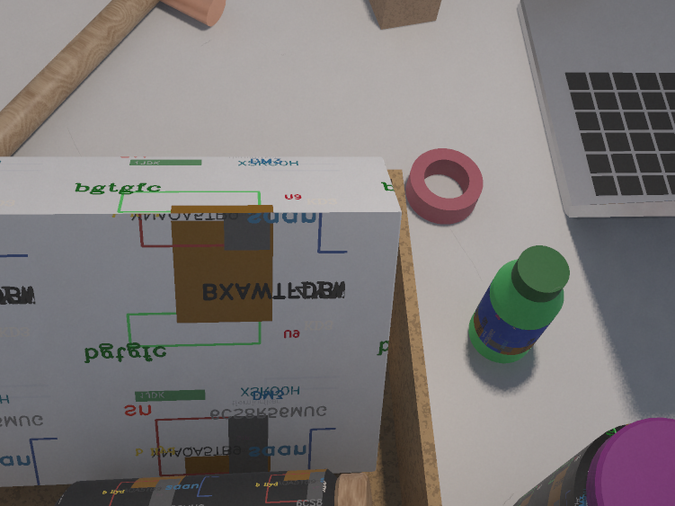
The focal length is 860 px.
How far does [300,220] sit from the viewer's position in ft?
1.280

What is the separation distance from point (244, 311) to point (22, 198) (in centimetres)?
11.4

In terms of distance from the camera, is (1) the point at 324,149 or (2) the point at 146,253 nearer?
(2) the point at 146,253

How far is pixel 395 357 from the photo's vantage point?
516 mm

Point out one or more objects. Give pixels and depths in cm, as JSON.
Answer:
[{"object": "bottle", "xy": [519, 305], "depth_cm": 49.1}, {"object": "box", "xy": [181, 315], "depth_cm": 41.1}]

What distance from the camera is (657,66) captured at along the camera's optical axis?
0.672 m

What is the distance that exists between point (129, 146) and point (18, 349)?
0.749 ft

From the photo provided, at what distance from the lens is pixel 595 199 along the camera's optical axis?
607 millimetres

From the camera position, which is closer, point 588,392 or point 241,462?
point 241,462

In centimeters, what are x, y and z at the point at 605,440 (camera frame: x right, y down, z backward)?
(12.3, 8.6, -39.4)

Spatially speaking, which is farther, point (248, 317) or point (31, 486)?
point (31, 486)

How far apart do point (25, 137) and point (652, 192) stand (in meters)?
0.441

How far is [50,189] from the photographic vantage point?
1.297 feet

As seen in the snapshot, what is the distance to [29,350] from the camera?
0.412m

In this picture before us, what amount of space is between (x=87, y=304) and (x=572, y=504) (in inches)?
9.46

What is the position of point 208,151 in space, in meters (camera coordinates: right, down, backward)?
(-0.091, -0.072, -0.609)

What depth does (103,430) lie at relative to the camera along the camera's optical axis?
44.3 centimetres

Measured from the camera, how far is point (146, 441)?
45.0 cm
